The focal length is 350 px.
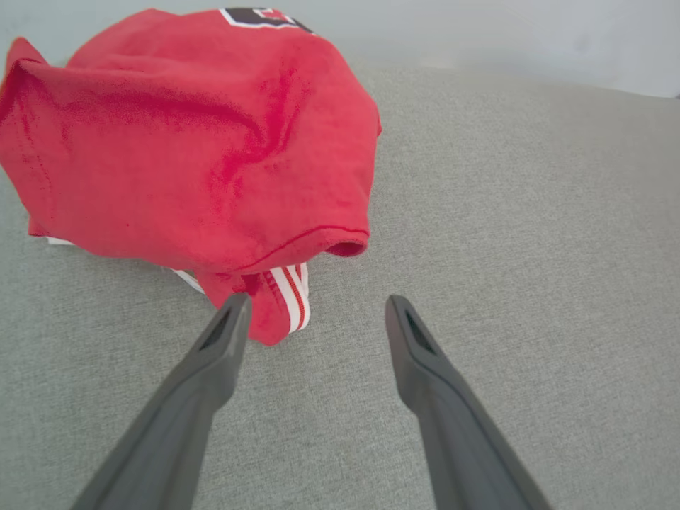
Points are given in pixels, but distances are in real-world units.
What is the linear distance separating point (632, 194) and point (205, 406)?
373mm

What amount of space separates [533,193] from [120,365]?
0.297 m

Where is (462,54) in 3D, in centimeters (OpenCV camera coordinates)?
(18.8, -30.9, 56.1)

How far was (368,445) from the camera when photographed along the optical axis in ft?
0.542

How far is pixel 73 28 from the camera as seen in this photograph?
416mm

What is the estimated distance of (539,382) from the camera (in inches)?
7.69

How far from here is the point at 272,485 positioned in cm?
15.3

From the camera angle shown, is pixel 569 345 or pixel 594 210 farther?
pixel 594 210

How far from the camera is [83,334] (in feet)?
0.570

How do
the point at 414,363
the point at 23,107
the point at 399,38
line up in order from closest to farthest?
the point at 414,363 < the point at 23,107 < the point at 399,38

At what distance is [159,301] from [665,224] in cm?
39.2

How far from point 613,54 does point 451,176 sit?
0.576m

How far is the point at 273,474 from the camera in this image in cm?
15.5

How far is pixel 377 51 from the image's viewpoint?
531mm

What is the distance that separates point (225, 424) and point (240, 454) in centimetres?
1.6

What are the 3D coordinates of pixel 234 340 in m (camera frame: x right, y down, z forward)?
(-0.027, 0.022, 0.086)

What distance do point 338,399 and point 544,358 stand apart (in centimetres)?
12.5

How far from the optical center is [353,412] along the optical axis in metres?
0.171

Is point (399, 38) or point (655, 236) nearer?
point (655, 236)

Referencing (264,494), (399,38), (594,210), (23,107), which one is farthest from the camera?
(399,38)

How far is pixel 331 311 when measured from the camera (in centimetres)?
19.2

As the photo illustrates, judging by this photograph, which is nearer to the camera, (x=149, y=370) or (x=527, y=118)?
(x=149, y=370)

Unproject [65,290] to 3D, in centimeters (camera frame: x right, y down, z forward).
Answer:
(-15.2, 1.9, 17.9)
